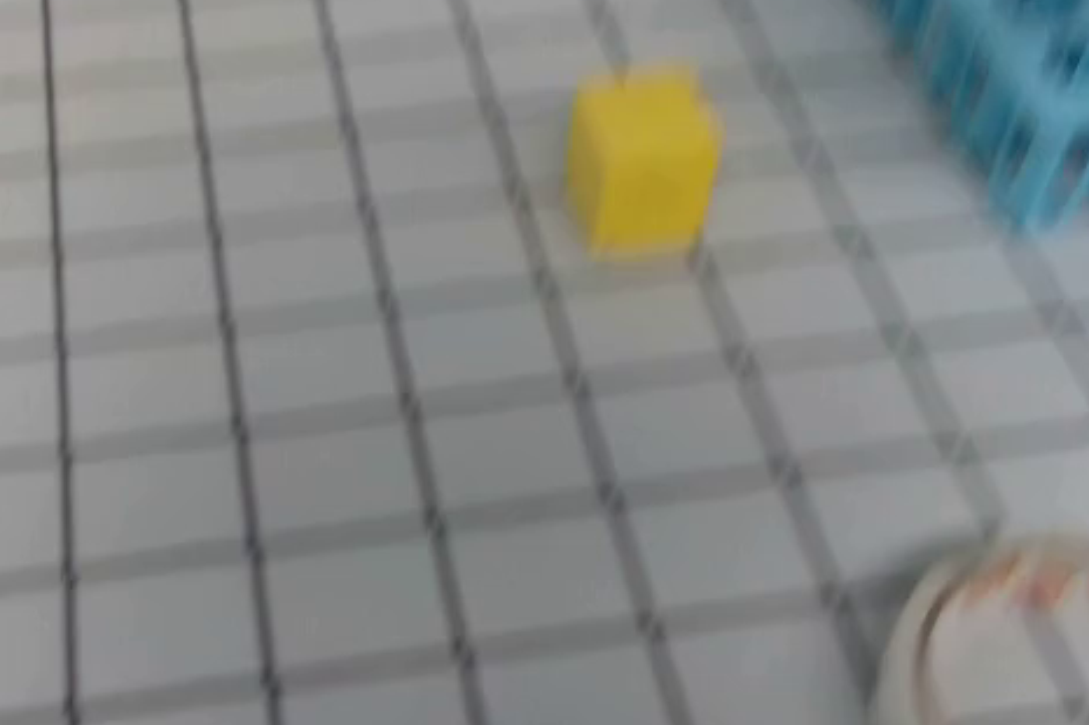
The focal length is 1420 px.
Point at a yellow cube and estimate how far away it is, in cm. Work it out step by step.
Pixel: (648, 136)
Edge pixels: (644, 71), (644, 251)
Span in pixels = 251 − 71 = 180 px
True span ≈ 5.4 cm
Depth = focal length × true span / span in pixels = 1420 × 5.4 / 180 = 42.6 cm
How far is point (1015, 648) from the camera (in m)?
0.36
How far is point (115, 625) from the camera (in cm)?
36.4
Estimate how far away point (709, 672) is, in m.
0.36
